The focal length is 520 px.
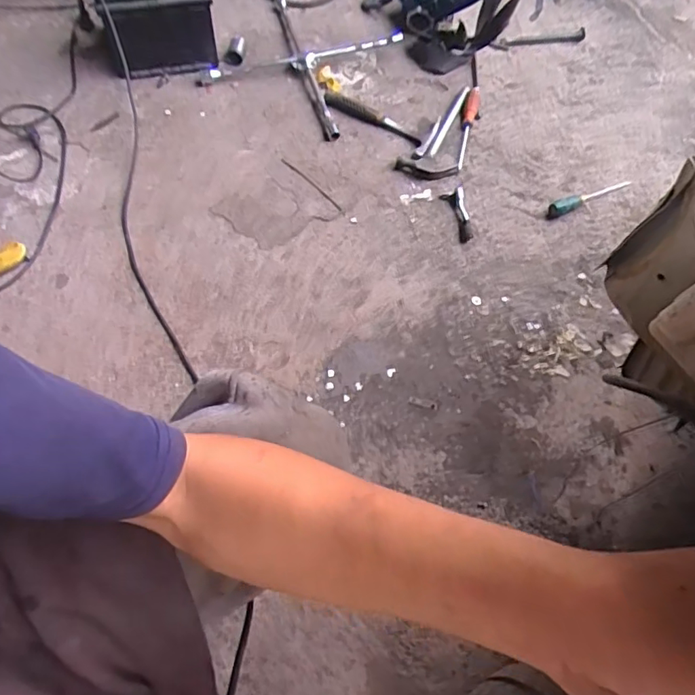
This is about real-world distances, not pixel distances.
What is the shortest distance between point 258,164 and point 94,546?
2.908ft

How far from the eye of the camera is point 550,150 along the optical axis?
1201mm

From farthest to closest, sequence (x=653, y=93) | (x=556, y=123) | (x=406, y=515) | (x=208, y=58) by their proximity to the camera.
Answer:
(x=653, y=93) → (x=556, y=123) → (x=208, y=58) → (x=406, y=515)

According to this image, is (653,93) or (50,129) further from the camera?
(653,93)

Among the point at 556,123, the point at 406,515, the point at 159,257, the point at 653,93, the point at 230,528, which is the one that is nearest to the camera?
the point at 406,515

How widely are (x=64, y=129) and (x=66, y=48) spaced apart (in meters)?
0.22

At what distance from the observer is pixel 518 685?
46.5 centimetres

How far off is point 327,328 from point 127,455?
69.7 cm

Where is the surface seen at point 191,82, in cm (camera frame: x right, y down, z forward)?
(-34.9, -59.1, 112.8)

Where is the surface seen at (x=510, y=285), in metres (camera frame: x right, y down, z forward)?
(0.320, -0.124, 1.030)

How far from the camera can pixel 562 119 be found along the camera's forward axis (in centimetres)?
125.7

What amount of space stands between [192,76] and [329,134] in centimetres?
33.0

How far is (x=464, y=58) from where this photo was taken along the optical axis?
4.150 feet

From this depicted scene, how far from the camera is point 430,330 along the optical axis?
0.97 metres

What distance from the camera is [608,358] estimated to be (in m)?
0.97

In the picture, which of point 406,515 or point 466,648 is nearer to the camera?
point 406,515

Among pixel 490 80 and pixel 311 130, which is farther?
pixel 490 80

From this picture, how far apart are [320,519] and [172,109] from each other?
1.09m

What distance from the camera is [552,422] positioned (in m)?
0.91

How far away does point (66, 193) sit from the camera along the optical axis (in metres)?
0.99

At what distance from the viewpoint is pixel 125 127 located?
105.8 centimetres

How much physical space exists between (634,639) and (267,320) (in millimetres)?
793

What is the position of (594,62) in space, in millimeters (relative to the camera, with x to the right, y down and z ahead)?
(645, -747, 1362)
